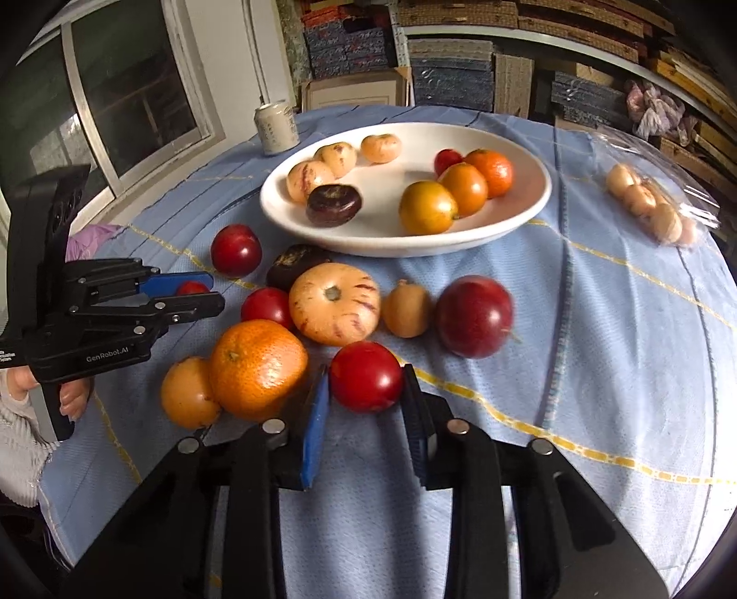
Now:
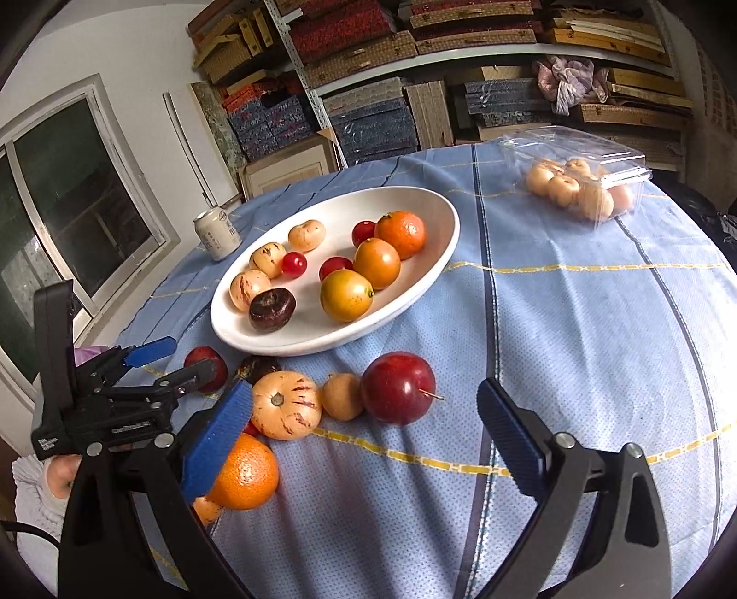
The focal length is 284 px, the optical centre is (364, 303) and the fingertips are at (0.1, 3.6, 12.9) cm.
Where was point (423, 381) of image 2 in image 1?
[507, 315]
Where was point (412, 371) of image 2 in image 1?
[501, 301]
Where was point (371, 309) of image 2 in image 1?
[449, 231]
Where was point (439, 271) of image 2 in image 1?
[525, 219]
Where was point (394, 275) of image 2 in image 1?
[478, 206]
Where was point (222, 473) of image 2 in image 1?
[244, 368]
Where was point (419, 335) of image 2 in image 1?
[493, 273]
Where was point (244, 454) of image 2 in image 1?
[279, 348]
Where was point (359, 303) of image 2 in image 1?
[440, 220]
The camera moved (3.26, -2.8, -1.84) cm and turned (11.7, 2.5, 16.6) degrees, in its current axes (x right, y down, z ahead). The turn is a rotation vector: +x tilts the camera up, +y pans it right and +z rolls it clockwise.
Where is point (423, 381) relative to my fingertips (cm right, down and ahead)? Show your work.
Same point in image 1: (507, 315)
Lens distortion: too large to triangulate
Depth by eye: about 13.5 cm
Right of the camera = (x - centre x) * depth / focal length = (423 - 364) * 13.5 / 284 = 2.8 cm
Down from the camera = (y - centre y) * depth / focal length = (381 - 303) * 13.5 / 284 = 3.7 cm
From the fingertips = (right, down, depth) - fingertips = (2.8, 3.7, 13.5) - (0.1, 3.6, 12.9) = (2.7, 0.1, 0.6) cm
Is that point where the fingertips would close? maybe
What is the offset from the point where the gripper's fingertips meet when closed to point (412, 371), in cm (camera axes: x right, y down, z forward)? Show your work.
Same point in image 1: (501, 301)
Lens distortion: too large to triangulate
Depth by eye: about 13.6 cm
Right of the camera = (x - centre x) * depth / focal length = (412 - 364) * 13.6 / 284 = 2.3 cm
Down from the camera = (y - centre y) * depth / focal length = (371 - 303) * 13.6 / 284 = 3.3 cm
From the fingertips = (right, down, depth) - fingertips = (2.3, 3.3, 13.6) - (0.1, 3.6, 12.9) = (2.2, -0.3, 0.7) cm
Is that point where the fingertips would close? maybe
